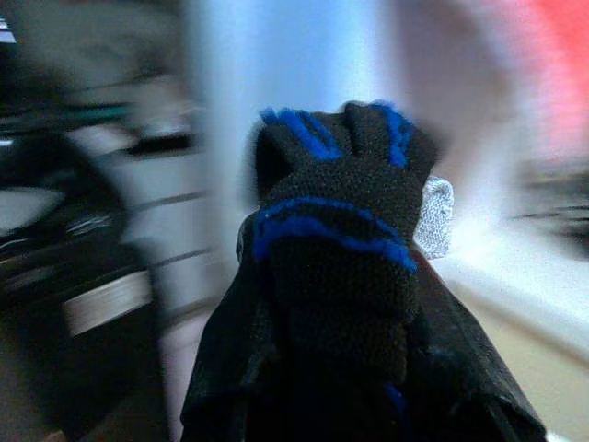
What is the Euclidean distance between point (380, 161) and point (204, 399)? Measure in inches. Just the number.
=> 2.0
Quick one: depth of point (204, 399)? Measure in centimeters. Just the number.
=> 5.9
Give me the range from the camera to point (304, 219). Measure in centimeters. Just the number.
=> 6.1
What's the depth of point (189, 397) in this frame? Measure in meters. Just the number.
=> 0.061
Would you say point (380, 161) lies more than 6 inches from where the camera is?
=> No
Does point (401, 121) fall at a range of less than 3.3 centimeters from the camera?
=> No
